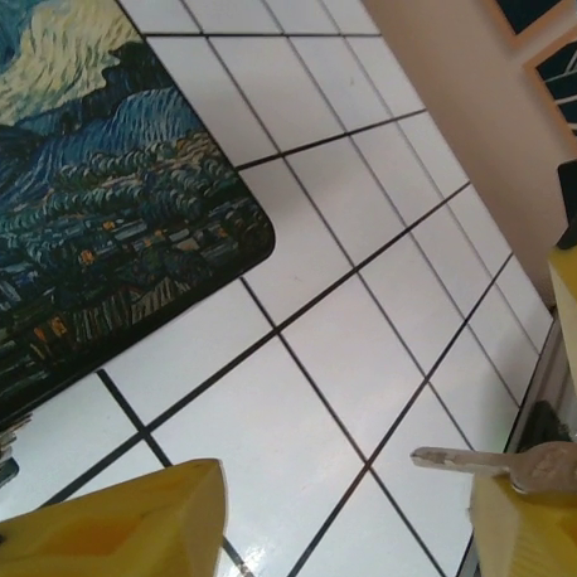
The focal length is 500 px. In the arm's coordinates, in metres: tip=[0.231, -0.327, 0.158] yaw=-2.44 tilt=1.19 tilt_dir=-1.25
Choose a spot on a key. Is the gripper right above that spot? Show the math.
Key: pixel (532, 469)
Where the gripper would land: (77, 550)
Error right in the picture ≈ 0.009 m
Error up in the picture ≈ -0.001 m
Picture right, in the arm's axes = (cos(yaw), sin(yaw)) = (cos(-2.44), sin(-2.44)) = (-0.764, -0.645)
Picture up, in the arm's axes = (-sin(yaw), cos(yaw)) = (0.645, -0.764)
Move = error right × picture right + error up × picture up = 0.009 × (-0.764, -0.645) + (-0.001) × (0.645, -0.764) = (-0.008, -0.005) m
Target = tip + move = (0.231, -0.327) + (-0.008, -0.005) = (0.223, -0.332) m
Distance to move = √((-0.008)² + (-0.005)²) = 0.009 m
Lined up (within 0.02 m)? 0.009 < 0.02, so yes
